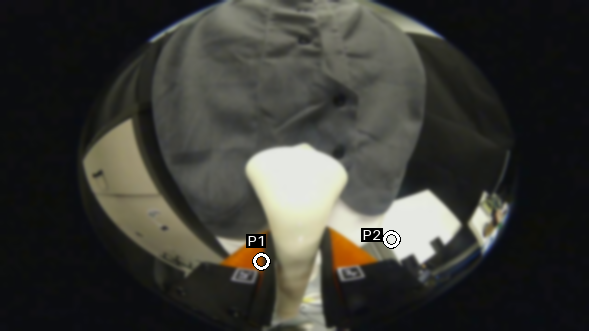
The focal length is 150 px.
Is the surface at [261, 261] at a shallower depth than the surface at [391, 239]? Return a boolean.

true

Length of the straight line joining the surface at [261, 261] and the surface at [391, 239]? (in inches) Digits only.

26.5

